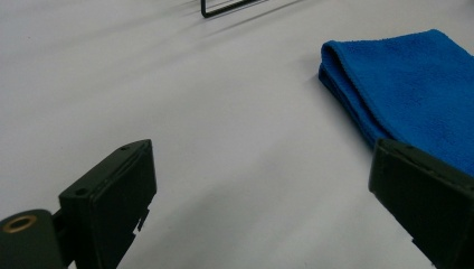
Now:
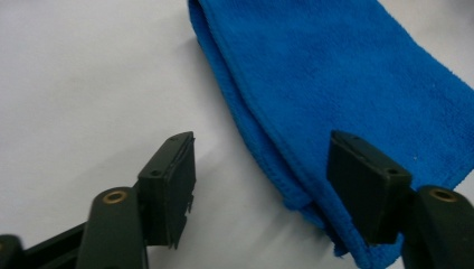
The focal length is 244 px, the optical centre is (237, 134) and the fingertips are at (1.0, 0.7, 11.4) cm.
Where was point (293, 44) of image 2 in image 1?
[397, 79]
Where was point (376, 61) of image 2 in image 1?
[468, 92]
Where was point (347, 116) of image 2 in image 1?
[456, 133]
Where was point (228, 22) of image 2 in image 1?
[353, 64]
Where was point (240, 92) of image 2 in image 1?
[372, 112]
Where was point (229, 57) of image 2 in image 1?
[360, 88]
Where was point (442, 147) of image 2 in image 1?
out of view
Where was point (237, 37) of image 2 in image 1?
[362, 74]
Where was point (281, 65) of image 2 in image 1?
[392, 95]
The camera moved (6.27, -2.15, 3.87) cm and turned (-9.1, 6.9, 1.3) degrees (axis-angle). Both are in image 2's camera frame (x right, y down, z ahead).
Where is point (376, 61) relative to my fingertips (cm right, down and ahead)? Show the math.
Same point in image 1: (468, 92)
Lens distortion: small
With the camera's turn undone = (468, 92) rotated by (9.1, -6.9, -1.3) degrees = (424, 52)
Shift in x = 424 - 376 = 48 px
Pixels from centre = 424 - 237 = 187 px
Depth = (focal length * move right - pixels from centre * move ahead) / shift = (244 * 6.27 - 187 * 3.87) / 48 = (1529.88 - 723.69) / 48 = 806.19 / 48 = 16.8 cm
Right of the camera = (x - centre x) * depth / focal length = (376 - 237) * 16.8 / 244 = 9.6 cm
Down from the camera = (y - centre y) * depth / focal length = (61 - 134) * 16.8 / 244 = -5.0 cm
Offset = (right, down, depth) - fingertips = (9.6, -5.0, 16.8) - (1.0, 0.7, 11.4) = (8.6, -5.7, 5.4) cm
Between the fingers? no
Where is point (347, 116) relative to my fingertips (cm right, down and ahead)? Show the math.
Same point in image 1: (456, 133)
Lens distortion: small
With the camera's turn undone = (456, 133) rotated by (9.1, -6.9, -1.3) degrees = (410, 91)
Shift in x = 410 - 347 = 63 px
Pixels from centre = 410 - 237 = 173 px
Depth = (focal length * move right - pixels from centre * move ahead) / shift = (244 * 6.27 - 173 * 3.87) / 63 = (1529.88 - 669.51) / 63 = 860.37 / 63 = 13.7 cm
Right of the camera = (x - centre x) * depth / focal length = (347 - 237) * 13.7 / 244 = 6.2 cm
Down from the camera = (y - centre y) * depth / focal length = (116 - 134) * 13.7 / 244 = -1.0 cm
Offset = (right, down, depth) - fingertips = (6.2, -1.0, 13.7) - (1.0, 0.7, 11.4) = (5.2, -1.7, 2.3) cm
Between the fingers? no
